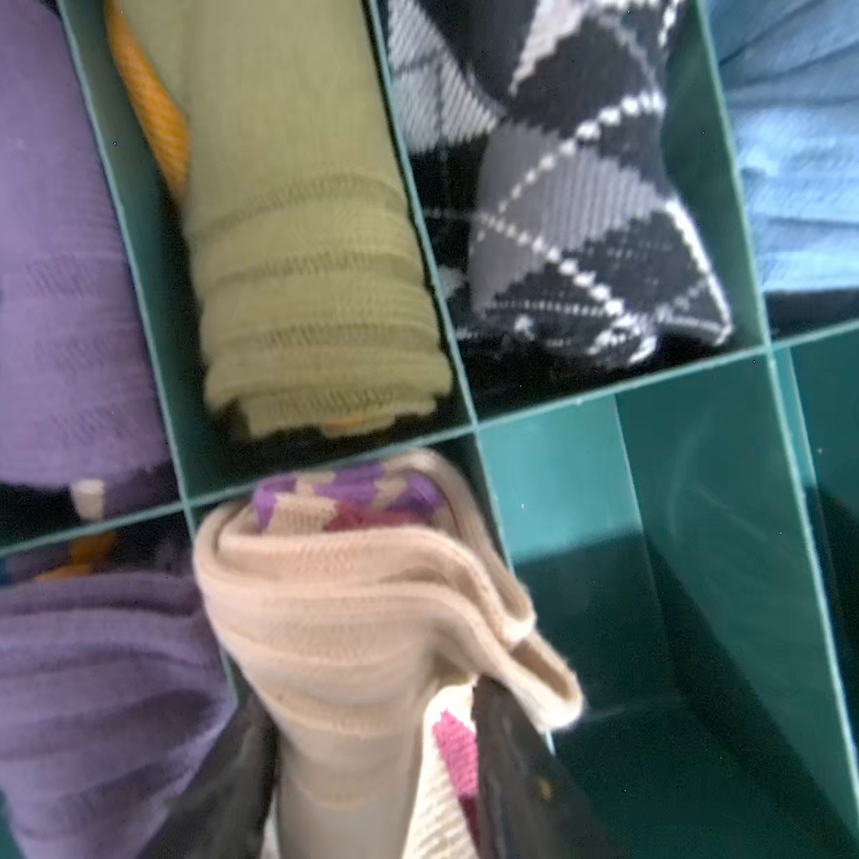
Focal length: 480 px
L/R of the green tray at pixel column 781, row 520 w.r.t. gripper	right
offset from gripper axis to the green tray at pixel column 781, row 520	8.3 cm right; 2.8 cm up
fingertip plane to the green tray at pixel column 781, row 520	1.6 cm
